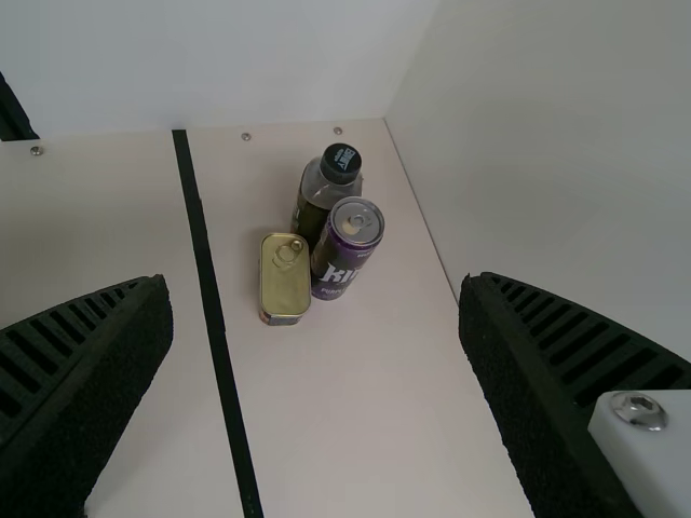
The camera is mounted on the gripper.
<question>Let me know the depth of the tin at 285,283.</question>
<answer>It's roughly 47.8 cm from the lens.</answer>
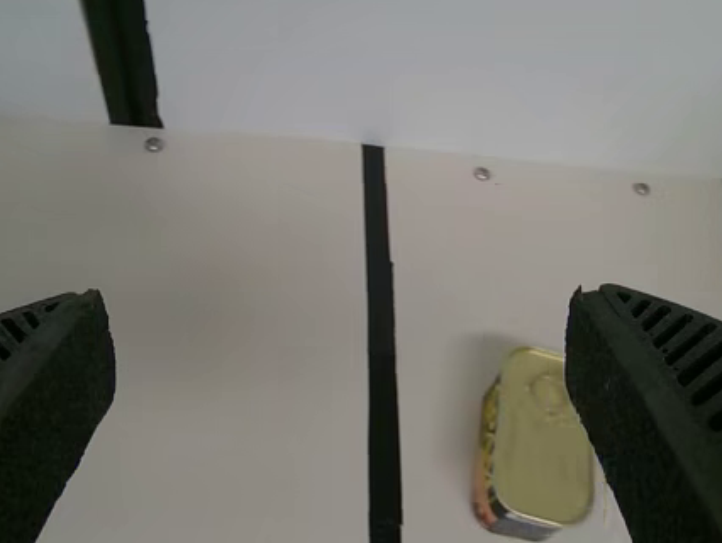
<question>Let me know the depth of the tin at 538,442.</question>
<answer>It's roughly 36.6 cm from the lens.</answer>
